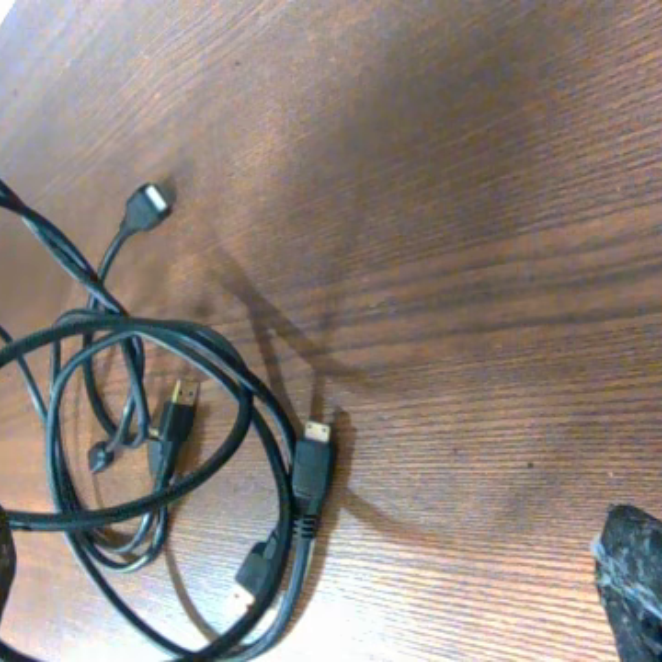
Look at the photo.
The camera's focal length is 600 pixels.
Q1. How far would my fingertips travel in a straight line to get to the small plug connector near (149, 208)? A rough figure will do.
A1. About 0.27 m.

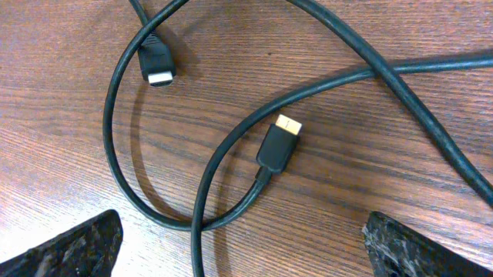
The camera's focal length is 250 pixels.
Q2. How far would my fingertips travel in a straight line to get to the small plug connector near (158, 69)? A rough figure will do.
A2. About 0.11 m.

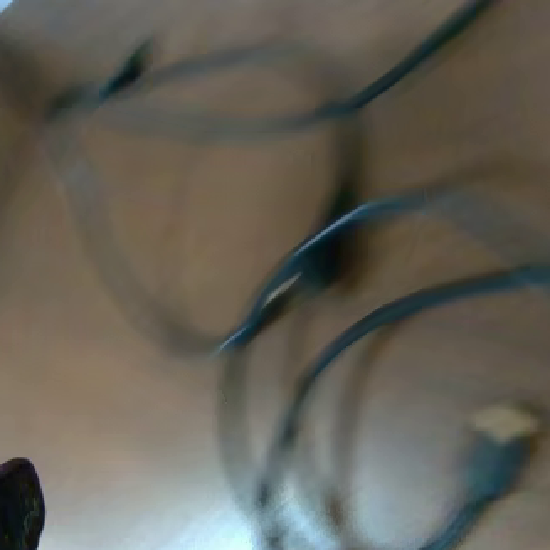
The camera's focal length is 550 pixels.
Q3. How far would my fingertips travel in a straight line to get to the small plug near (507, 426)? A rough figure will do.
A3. About 0.10 m.

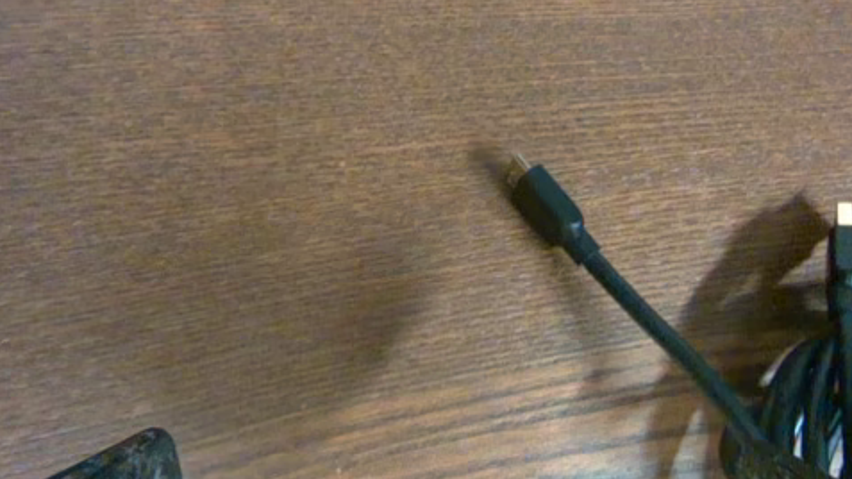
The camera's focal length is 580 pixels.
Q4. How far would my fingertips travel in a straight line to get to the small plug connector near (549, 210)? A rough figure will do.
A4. About 0.08 m.

